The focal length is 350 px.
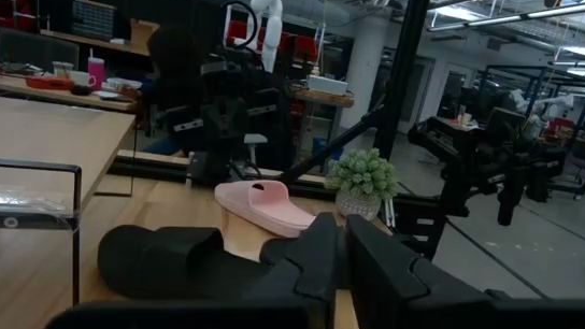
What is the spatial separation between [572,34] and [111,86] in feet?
16.204

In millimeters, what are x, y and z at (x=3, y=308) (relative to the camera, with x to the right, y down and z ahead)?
(-280, 140, 345)

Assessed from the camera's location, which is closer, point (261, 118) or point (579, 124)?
point (261, 118)

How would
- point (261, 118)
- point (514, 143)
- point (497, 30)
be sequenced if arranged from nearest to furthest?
point (261, 118)
point (514, 143)
point (497, 30)

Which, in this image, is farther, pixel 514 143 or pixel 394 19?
pixel 394 19

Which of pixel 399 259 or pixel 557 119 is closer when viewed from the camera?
pixel 399 259

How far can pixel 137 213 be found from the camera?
1.895 feet

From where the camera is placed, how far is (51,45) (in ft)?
8.273

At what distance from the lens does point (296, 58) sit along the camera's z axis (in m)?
3.171

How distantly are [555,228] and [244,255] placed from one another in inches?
166.27

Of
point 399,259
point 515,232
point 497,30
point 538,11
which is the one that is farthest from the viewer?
point 497,30

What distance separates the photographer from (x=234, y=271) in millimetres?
421

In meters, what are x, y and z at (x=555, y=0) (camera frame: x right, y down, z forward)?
(2.747, -1.715, 3.510)

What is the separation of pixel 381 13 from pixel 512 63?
5.864 ft

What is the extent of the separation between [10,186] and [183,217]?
0.322 metres

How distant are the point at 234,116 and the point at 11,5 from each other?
3652 mm

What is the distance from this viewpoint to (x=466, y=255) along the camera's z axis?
8.412 ft

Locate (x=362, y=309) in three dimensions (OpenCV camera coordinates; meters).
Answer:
(0.017, 0.036, 0.084)

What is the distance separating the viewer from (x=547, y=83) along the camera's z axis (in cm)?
414.3

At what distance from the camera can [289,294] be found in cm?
5.9

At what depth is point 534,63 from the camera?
4178 mm

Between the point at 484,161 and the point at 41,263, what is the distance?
79.4 centimetres

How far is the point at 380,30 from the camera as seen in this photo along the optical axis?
417.0cm
